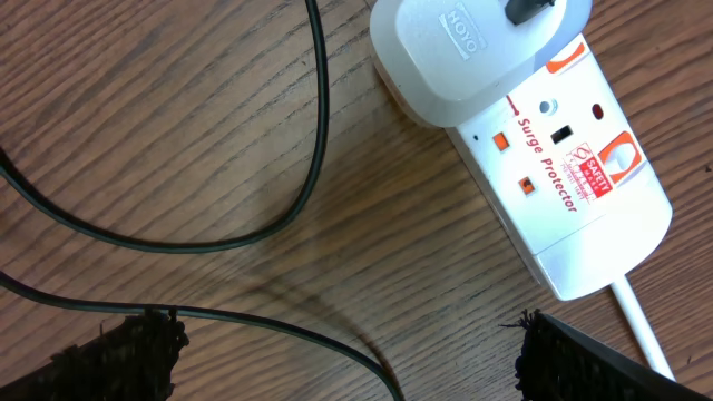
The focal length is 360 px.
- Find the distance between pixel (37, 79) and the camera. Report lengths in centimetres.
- about 17.1 centimetres
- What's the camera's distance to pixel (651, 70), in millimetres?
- about 168 millimetres
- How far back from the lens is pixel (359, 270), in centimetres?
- about 18.8 centimetres
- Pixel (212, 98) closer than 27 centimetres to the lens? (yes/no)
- yes
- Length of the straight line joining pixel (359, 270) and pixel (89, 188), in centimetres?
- about 14.2 centimetres
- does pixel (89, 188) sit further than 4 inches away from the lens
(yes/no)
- yes
